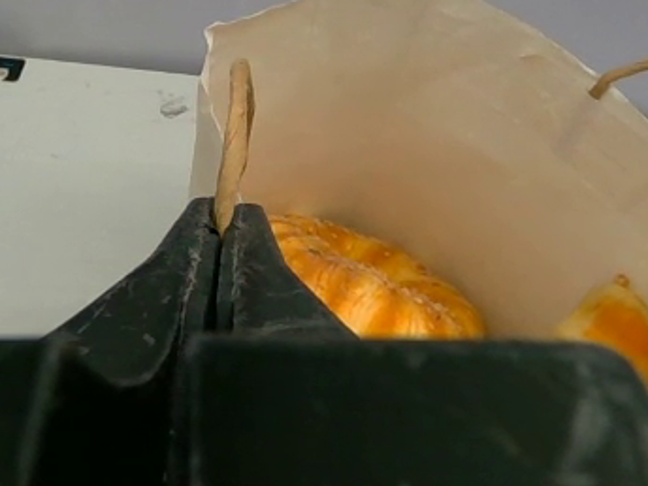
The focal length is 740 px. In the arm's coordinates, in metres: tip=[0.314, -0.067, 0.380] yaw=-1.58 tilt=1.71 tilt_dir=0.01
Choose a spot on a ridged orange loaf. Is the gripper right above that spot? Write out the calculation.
Ridged orange loaf: at (373, 277)
Spot straight below the gripper: below the image
Offset right in the image ~ 0.083 m
Offset up in the image ~ 0.119 m
Image right, in the arm's axes = (cos(yaw), sin(yaw)) = (cos(-1.58), sin(-1.58)) = (-0.009, -1.000)
Image up, in the arm's axes = (-sin(yaw), cos(yaw)) = (1.000, -0.009)
Move = offset right * image right + offset up * image up = 0.083 * (-0.009, -1.000) + 0.119 * (1.000, -0.009) = (0.118, -0.084) m
New position = tip + move = (0.314, -0.067) + (0.118, -0.084) = (0.432, -0.151) m
Length of the move = sqrt(0.118**2 + (-0.084)**2) = 0.145 m
Lined up (within 0.02 m)? 0.145 >= 0.02, so no
